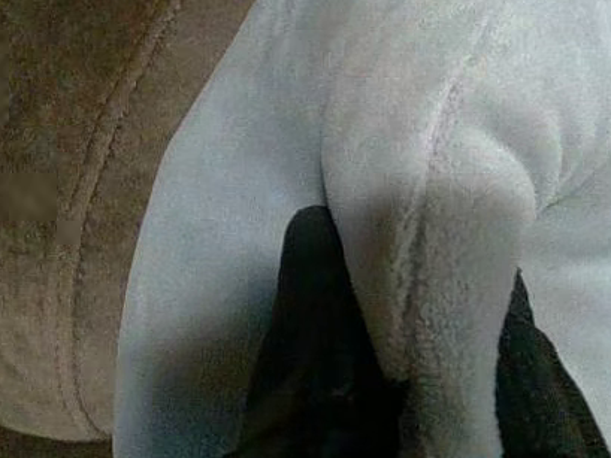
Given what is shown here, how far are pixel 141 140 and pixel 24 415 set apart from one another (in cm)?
14.4

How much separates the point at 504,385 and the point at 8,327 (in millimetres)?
236

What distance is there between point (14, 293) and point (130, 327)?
147 millimetres

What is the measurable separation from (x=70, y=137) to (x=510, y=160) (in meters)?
0.202

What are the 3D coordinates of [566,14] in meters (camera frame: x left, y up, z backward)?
(-0.035, 0.029, -0.077)

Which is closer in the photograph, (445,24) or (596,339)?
(445,24)

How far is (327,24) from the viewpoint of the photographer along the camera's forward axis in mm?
91

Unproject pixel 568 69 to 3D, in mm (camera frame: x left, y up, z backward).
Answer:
(-34, 20, -75)

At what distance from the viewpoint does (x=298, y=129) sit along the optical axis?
0.094 m

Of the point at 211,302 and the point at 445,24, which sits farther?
the point at 211,302

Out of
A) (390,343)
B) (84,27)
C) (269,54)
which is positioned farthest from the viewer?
(84,27)

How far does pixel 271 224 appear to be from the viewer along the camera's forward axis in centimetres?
10.6

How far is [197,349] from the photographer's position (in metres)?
0.111

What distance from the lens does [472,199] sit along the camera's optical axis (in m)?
0.061

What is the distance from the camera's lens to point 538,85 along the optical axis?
70mm

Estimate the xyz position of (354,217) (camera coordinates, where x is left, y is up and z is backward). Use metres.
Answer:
(-0.005, 0.001, -0.067)

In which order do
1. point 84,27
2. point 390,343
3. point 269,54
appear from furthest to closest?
point 84,27
point 269,54
point 390,343

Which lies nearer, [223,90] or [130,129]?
[223,90]

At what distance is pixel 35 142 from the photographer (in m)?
0.230

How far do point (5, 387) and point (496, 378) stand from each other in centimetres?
26.5

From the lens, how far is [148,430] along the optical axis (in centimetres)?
11.5

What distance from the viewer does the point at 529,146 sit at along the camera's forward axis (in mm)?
68
